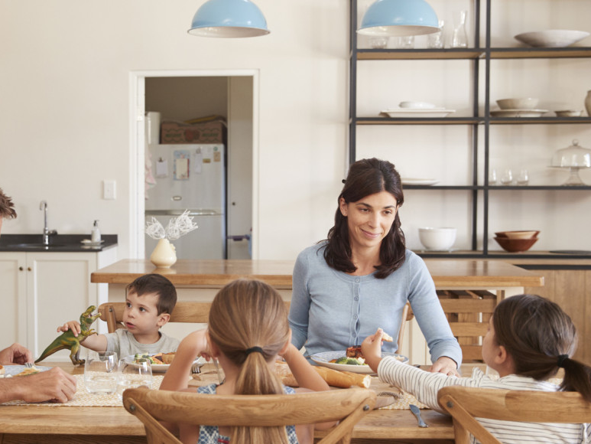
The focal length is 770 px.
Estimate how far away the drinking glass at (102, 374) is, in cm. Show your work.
Opposite edges: (100, 352), (100, 393)
True span ≈ 9.1 cm
Apparent span = 393 − 352 = 41 px
Depth = focal length × true span ÷ apparent span = 770 × 9.1 ÷ 41 = 170.9 cm
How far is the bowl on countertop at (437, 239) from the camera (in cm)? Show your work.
Opposite edges: (419, 237), (456, 237)
True span ≈ 22.1 cm
Apparent span = 456 − 419 = 37 px
Depth = focal length × true span ÷ apparent span = 770 × 22.1 ÷ 37 = 459.9 cm
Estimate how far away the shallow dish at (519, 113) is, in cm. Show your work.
Opposite edges: (490, 112), (548, 112)
True span ≈ 34.0 cm
Apparent span = 548 − 490 = 58 px
Depth = focal length × true span ÷ apparent span = 770 × 34.0 ÷ 58 = 451.4 cm
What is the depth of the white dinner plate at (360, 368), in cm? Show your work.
Opposite edges: (309, 358), (407, 362)
True span ≈ 24.8 cm
Apparent span = √((407 − 309)² + (362 − 358)²) = 98 px
Depth = focal length × true span ÷ apparent span = 770 × 24.8 ÷ 98 = 194.9 cm
